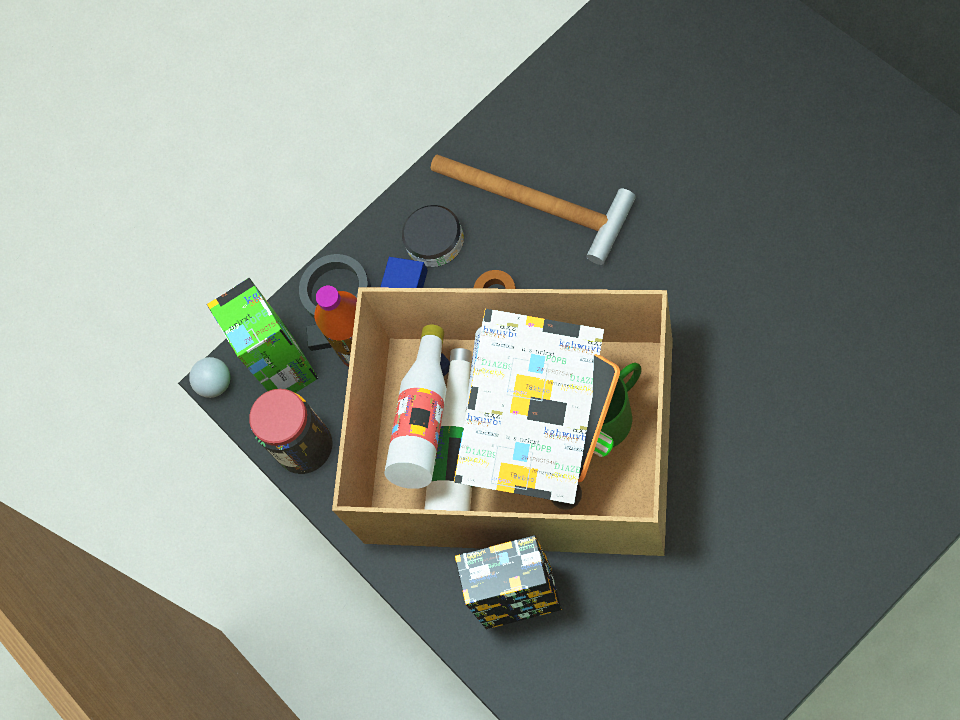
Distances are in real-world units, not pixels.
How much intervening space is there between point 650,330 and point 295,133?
1.49 metres

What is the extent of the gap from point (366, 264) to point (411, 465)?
1.351 feet

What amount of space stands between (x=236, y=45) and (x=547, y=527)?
189.7 cm

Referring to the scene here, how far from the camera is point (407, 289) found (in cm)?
192.6

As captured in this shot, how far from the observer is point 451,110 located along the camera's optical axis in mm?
3210

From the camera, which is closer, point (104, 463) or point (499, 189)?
point (499, 189)

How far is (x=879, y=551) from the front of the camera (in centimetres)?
187.7

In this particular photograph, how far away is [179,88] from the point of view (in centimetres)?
334.5

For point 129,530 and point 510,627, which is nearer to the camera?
point 510,627

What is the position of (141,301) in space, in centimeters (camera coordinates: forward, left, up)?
(316.5, 72.1, 12.5)

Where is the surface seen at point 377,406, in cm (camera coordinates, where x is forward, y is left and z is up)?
(202.7, 14.0, -6.3)

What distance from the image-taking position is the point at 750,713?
1832 millimetres

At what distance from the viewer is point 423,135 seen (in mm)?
3199

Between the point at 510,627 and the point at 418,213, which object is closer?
the point at 510,627

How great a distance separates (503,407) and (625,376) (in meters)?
0.18

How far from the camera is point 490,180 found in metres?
2.13

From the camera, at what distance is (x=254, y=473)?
2.98m

